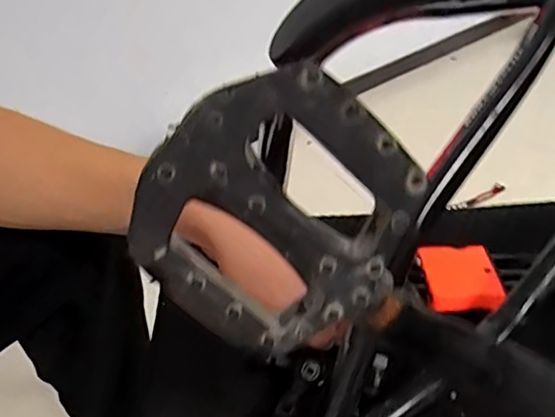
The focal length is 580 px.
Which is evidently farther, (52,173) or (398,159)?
(52,173)

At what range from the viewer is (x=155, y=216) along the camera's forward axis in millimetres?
187

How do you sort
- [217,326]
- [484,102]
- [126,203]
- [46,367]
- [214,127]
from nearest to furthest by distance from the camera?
[214,127] < [217,326] < [484,102] < [126,203] < [46,367]

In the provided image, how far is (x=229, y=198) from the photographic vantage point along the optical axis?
18.8 cm

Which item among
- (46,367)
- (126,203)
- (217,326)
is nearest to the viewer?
(217,326)

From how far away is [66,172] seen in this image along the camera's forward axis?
365 mm

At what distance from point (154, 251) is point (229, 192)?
0.031 meters

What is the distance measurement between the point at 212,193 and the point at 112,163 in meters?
0.196

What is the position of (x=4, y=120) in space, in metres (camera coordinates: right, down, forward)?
(-0.179, -0.057, 0.377)

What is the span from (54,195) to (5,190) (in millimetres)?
31

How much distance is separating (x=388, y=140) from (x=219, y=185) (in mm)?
57

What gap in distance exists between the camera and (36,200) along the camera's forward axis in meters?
0.363

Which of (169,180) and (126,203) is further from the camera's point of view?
(126,203)

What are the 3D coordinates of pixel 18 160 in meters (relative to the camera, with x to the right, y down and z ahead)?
(-0.166, -0.031, 0.369)

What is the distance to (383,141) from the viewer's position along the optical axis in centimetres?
19.0

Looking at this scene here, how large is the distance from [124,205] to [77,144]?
0.054 meters

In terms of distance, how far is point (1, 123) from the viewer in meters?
0.377

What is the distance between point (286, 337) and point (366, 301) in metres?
0.031

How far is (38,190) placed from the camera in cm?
36.3

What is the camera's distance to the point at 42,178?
1.199ft

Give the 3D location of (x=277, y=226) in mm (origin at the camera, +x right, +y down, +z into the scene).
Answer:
(0, 6, 192)

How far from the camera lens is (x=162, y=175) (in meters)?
0.182

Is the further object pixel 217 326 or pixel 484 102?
pixel 484 102
